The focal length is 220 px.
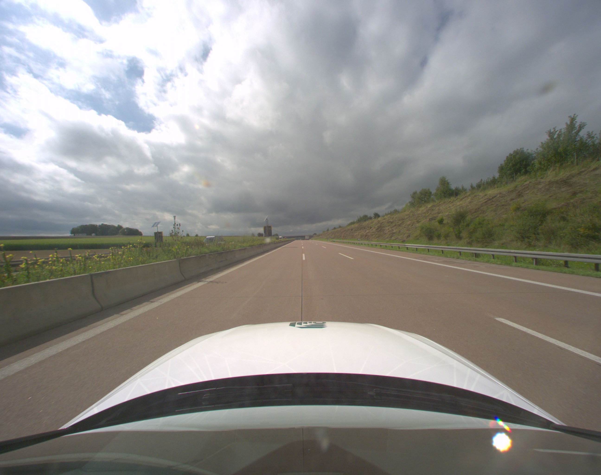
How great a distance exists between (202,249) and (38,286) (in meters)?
7.14

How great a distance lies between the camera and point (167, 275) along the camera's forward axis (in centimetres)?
768

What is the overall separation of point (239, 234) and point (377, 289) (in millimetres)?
17765

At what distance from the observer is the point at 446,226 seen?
1061 inches

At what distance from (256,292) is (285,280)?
176 centimetres

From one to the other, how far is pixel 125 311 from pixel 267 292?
10.4 feet

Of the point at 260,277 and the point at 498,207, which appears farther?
the point at 498,207

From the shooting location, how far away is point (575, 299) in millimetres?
5192

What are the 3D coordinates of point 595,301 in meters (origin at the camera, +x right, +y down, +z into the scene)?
(6.46, 1.43, 5.00)

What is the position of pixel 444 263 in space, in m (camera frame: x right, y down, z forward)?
(7.65, 1.47, 12.35)

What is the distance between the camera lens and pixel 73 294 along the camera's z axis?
4.55 meters

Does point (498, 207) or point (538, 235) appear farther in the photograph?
point (498, 207)

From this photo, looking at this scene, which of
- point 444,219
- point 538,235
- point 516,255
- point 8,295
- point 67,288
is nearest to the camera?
point 8,295

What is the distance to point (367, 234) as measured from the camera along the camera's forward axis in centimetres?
5863

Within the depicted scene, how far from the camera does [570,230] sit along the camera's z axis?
12606 millimetres

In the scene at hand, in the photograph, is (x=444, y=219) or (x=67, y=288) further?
(x=444, y=219)

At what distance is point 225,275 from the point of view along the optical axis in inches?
371

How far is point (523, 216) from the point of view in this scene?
1599 cm

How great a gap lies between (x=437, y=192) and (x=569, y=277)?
47.9m

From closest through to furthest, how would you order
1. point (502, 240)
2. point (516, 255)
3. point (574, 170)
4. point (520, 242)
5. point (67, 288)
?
point (67, 288) → point (516, 255) → point (520, 242) → point (502, 240) → point (574, 170)

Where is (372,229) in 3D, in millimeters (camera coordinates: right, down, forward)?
(18090, -1662, 59969)

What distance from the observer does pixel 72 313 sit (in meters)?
4.39

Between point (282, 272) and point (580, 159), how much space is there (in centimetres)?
2862
